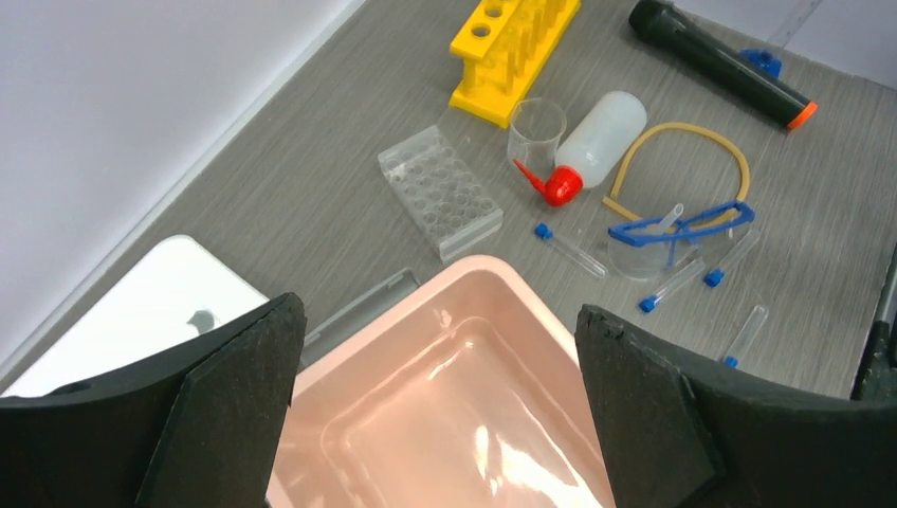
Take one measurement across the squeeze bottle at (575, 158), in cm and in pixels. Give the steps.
Actual size ≈ 15.1 cm
Endpoints: (535, 188), (645, 108)
Size in pixels = √((645 − 535)² + (188 − 108)²) = 136 px
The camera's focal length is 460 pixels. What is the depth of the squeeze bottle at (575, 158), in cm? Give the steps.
Depth = focal length × actual size ÷ size in pixels = 460 × 15.1 ÷ 136 = 51.1 cm
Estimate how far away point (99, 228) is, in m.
0.492
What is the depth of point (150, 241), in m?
0.505
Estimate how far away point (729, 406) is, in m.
0.069
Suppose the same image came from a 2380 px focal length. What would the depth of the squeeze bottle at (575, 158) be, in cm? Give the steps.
Depth = focal length × actual size ÷ size in pixels = 2380 × 15.1 ÷ 136 = 264.2 cm
